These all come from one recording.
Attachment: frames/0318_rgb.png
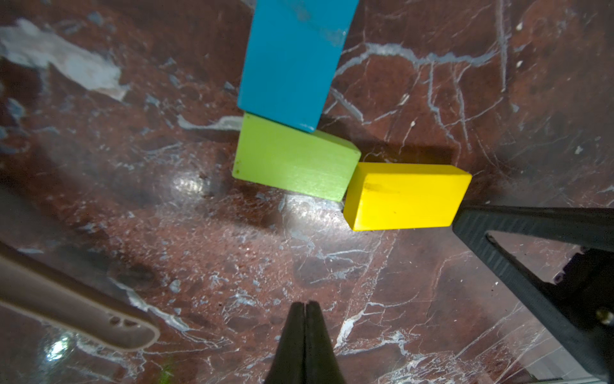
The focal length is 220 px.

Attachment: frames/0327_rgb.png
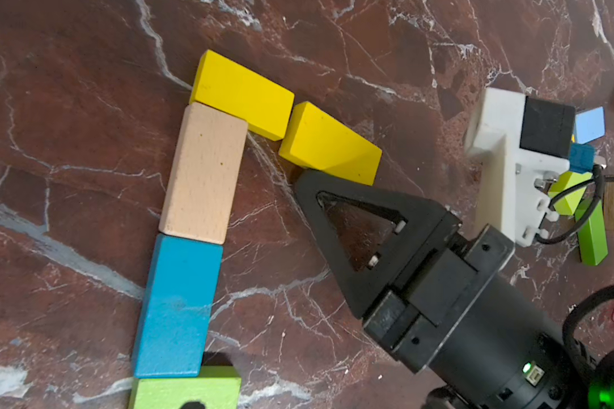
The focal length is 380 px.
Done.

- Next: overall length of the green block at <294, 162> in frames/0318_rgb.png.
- 0.049 metres
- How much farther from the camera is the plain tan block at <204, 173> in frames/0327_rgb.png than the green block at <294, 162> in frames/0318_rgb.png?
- 0.095 metres
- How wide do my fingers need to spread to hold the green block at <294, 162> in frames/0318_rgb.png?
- 0.024 metres
